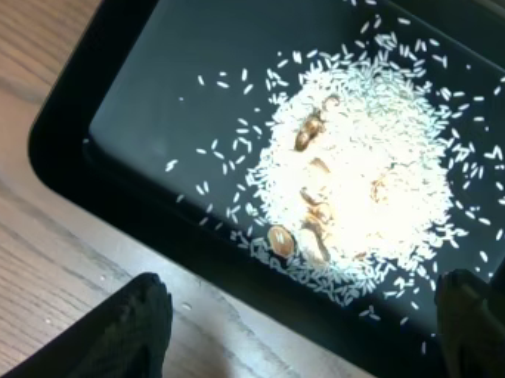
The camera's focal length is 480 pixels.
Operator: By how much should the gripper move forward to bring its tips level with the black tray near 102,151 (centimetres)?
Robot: Measured along the approach axis, the fingertips are short of the black tray near 102,151 by 17.2 centimetres.
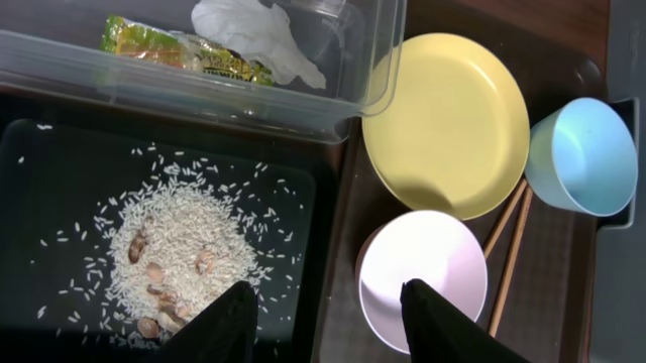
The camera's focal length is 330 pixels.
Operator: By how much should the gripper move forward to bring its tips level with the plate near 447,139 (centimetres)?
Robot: Measured along the approach axis, the fingertips are short of the plate near 447,139 by 25.0 centimetres.
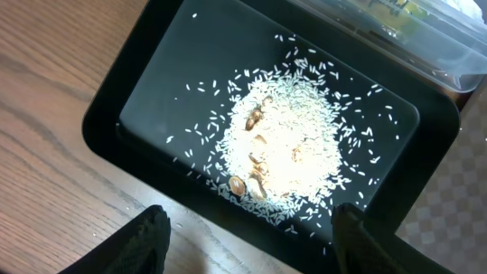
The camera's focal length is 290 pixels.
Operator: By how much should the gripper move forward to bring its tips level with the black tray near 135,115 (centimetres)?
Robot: Measured along the approach axis, the fingertips are short of the black tray near 135,115 by 17.7 centimetres.
